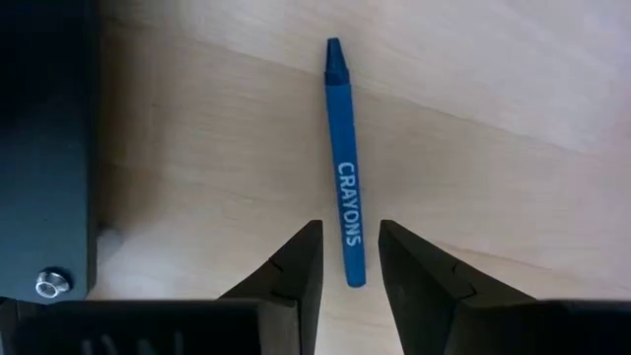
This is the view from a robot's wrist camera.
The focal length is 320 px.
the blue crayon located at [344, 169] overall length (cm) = 9
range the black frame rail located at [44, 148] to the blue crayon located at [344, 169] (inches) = 3
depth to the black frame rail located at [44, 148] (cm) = 8
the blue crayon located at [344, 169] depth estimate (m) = 0.10
